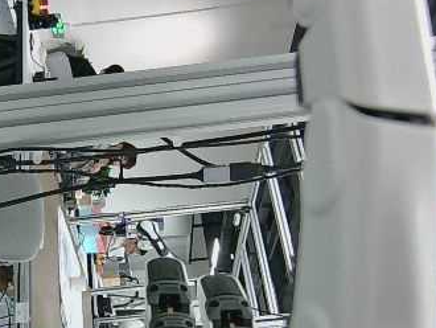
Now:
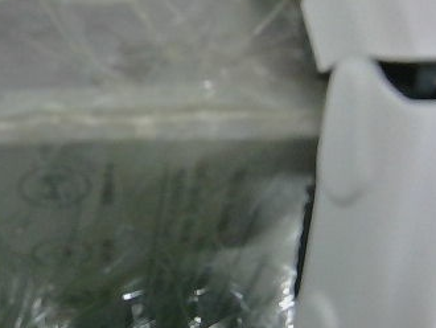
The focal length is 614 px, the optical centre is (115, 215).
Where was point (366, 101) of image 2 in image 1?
moved
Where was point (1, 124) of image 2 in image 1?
out of view
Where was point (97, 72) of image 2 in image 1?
out of view
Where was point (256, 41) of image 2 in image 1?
out of view
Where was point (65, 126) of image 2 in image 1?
out of view
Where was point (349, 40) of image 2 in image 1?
moved
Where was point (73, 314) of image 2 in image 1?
out of view
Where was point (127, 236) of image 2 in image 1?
out of view
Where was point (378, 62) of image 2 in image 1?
moved
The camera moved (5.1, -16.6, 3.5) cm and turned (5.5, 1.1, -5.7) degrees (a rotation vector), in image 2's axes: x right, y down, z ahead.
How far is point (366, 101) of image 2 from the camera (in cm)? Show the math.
Match in image 1: it moved, so can't triangulate
Depth by eye ≈ 11.1 cm
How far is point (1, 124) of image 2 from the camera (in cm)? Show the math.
Match in image 1: out of view, so can't triangulate
Depth by eye ≈ 13.3 cm
